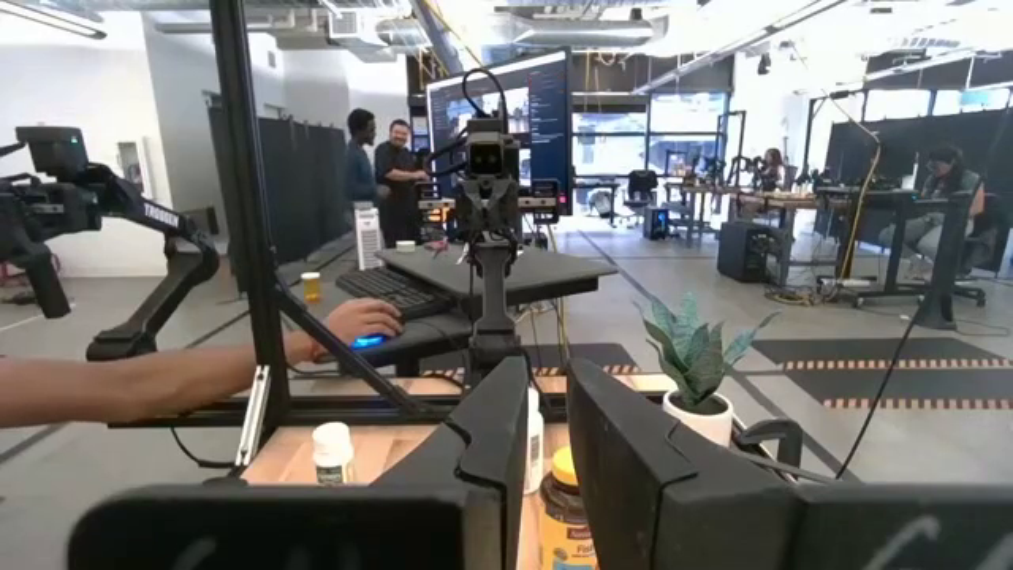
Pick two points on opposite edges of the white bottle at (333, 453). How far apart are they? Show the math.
Real span ≈ 4.7 cm
Edge pixels: (313, 455), (353, 452)
Apparent span = √((353 - 313)² + (455 - 452)²) = 40 px
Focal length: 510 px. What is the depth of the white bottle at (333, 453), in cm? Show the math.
Distance = focal length × real span / apparent span = 510 × 4.7 / 40 = 59.9 cm
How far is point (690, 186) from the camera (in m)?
5.486
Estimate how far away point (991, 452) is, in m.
2.171
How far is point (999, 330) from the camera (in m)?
3.606
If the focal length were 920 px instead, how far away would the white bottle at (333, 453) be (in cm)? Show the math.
Distance = focal length × real span / apparent span = 920 × 4.7 / 40 = 108.1 cm
